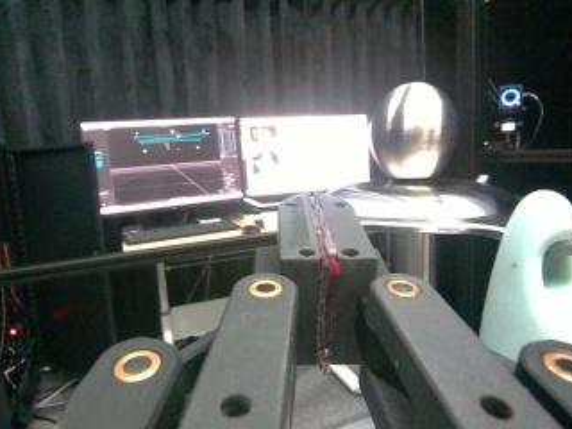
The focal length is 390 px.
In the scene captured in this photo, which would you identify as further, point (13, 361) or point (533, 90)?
point (13, 361)

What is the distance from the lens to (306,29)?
84.52 inches

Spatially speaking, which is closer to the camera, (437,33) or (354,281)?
(354,281)

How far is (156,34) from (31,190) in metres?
0.923

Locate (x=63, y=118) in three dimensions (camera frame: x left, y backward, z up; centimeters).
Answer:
(102.4, -175.0, 44.0)

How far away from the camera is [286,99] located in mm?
2150

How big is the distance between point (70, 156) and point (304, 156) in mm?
966

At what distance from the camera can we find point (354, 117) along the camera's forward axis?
72.65 inches

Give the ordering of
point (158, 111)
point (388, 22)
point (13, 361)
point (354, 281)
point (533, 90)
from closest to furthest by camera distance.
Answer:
1. point (354, 281)
2. point (533, 90)
3. point (13, 361)
4. point (158, 111)
5. point (388, 22)

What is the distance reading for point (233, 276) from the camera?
206.9 centimetres

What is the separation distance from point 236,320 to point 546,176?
147.7cm

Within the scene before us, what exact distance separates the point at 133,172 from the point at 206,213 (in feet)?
1.190

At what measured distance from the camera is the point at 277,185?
175.1 cm

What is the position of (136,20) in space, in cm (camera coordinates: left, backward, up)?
(71.1, -182.0, 92.4)

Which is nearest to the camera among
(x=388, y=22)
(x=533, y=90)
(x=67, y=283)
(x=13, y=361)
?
(x=533, y=90)

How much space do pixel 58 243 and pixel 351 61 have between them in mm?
1809

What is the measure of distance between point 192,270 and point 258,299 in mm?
1970

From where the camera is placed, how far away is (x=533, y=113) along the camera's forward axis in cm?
130.2

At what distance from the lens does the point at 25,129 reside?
66.77 inches

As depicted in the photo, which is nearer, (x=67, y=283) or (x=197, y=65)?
(x=67, y=283)

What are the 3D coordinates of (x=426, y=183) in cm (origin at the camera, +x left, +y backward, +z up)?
(-5.1, -14.3, 1.1)

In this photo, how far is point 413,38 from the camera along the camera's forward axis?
95.86 inches

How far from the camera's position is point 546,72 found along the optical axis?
4.105 feet
